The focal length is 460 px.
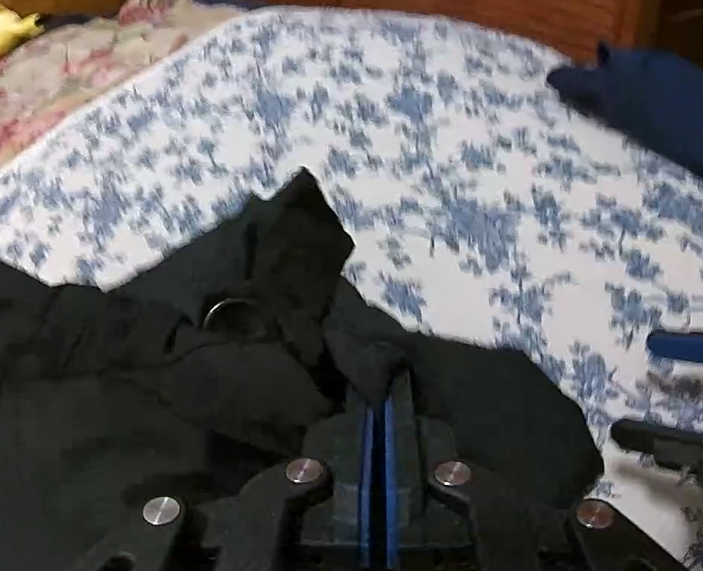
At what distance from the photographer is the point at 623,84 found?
353 mm

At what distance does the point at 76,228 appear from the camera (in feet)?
1.337

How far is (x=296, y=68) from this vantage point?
0.541m

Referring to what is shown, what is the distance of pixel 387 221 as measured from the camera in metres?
0.366

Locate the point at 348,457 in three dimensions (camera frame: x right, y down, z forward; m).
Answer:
(-0.001, 0.035, 0.089)

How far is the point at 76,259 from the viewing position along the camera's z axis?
376 mm

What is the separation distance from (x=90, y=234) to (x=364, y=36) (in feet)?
1.406

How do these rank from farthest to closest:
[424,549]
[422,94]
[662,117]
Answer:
1. [422,94]
2. [662,117]
3. [424,549]

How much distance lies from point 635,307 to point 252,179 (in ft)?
1.120

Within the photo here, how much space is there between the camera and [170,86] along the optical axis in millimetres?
588

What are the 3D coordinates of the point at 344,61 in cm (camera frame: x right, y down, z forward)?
(-1.2, -28.2, 53.0)

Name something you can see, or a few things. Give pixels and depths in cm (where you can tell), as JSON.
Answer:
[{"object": "black garment", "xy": [110, 365]}, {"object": "blue-flowered bedspread", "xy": [467, 158], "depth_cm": 39.8}]

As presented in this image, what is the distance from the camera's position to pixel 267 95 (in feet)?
1.699

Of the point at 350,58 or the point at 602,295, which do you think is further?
the point at 350,58

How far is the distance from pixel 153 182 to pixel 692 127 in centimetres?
53.3

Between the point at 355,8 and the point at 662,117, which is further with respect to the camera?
the point at 355,8

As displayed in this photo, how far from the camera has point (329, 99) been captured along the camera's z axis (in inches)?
19.30
